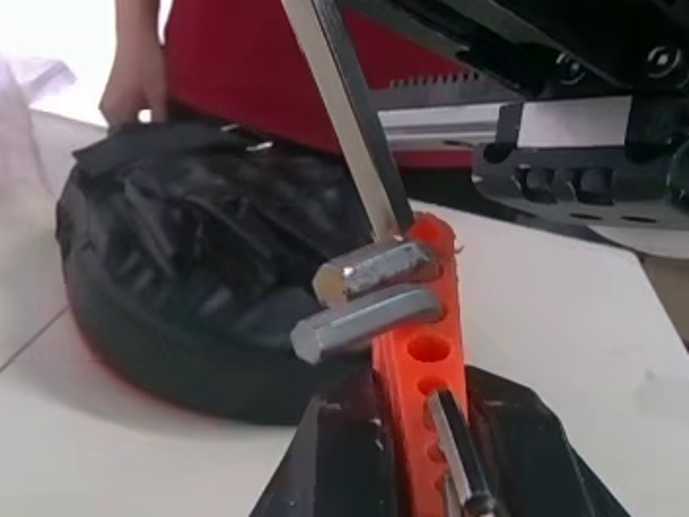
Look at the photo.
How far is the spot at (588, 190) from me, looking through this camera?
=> About 4.4 inches from the camera.
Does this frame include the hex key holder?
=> Yes
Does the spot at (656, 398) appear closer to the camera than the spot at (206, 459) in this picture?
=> No
